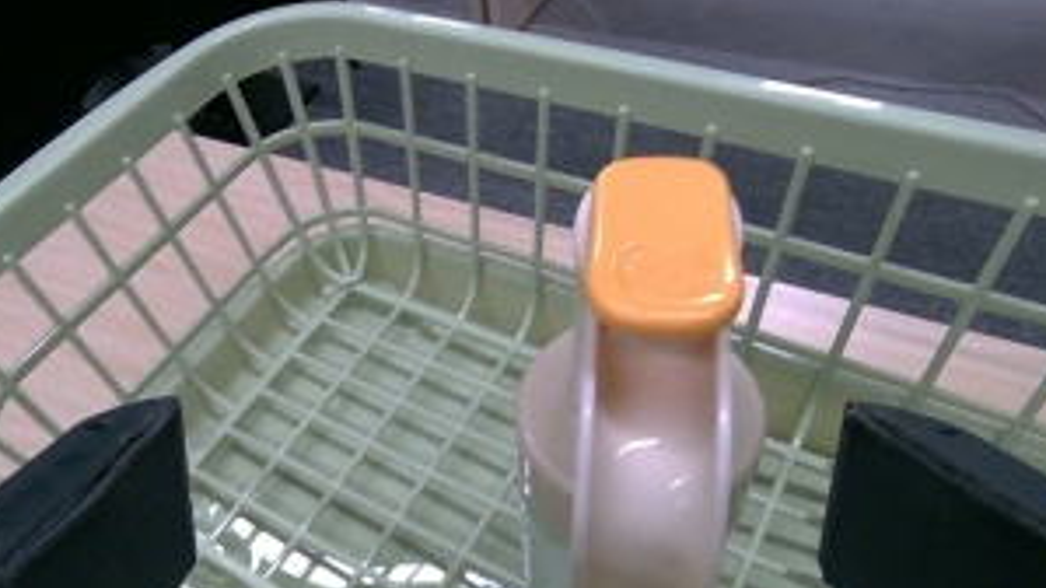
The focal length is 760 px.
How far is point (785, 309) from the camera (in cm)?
36.0
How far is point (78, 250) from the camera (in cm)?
45.9
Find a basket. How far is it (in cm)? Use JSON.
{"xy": [306, 271], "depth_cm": 36.2}
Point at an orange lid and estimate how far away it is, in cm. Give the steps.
Position in the image: (662, 236)
Opposite edges: (589, 246), (736, 246)
Size in pixels = 736 - 589 = 147 px
Actual size: about 2.4 cm
Depth = focal length * actual size / size in pixels = 760 * 2.4 / 147 = 12.4 cm
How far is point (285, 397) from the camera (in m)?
0.33
